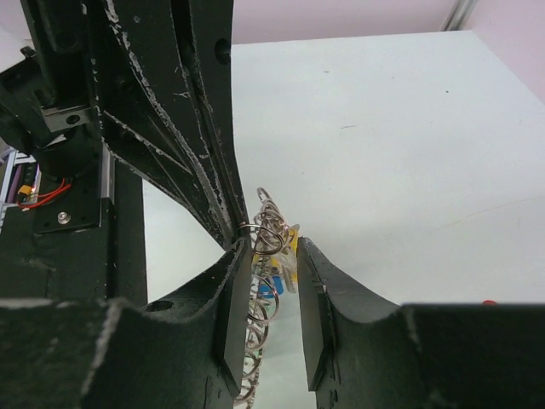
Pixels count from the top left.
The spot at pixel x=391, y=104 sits 22.2in from the camera.
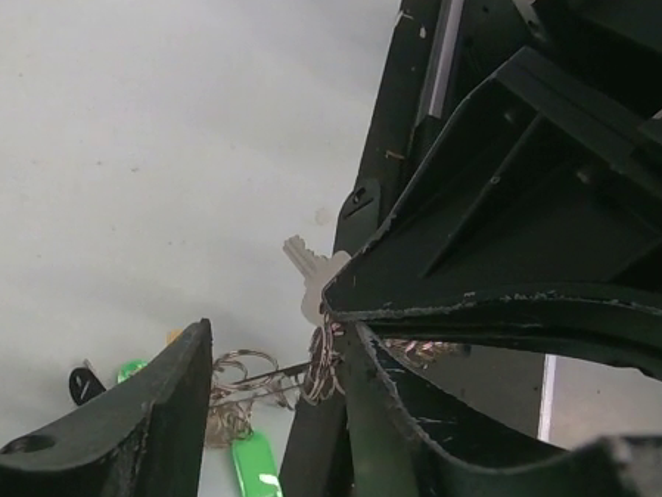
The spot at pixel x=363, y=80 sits 17.0in from the camera.
